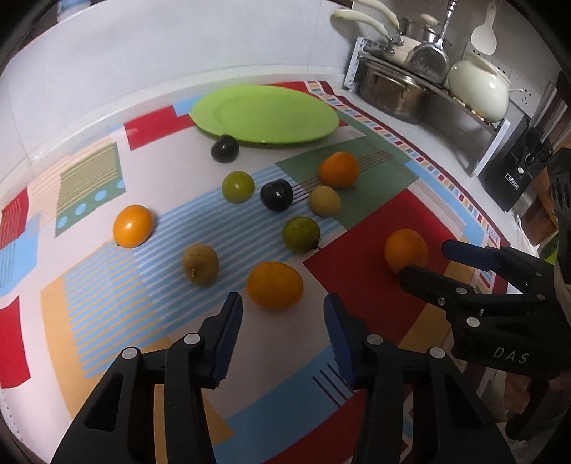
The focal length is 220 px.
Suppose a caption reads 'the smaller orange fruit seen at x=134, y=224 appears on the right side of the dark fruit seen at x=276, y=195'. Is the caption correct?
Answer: no
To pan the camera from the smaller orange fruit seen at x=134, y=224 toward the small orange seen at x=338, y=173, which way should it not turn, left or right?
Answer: left
